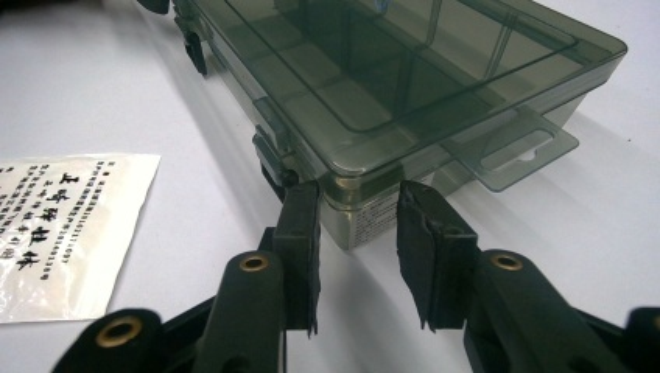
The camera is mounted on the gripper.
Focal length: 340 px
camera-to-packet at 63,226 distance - 13.5 cm
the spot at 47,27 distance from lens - 24.4 cm
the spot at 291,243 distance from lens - 6.7 cm
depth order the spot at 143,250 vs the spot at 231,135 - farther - the spot at 231,135
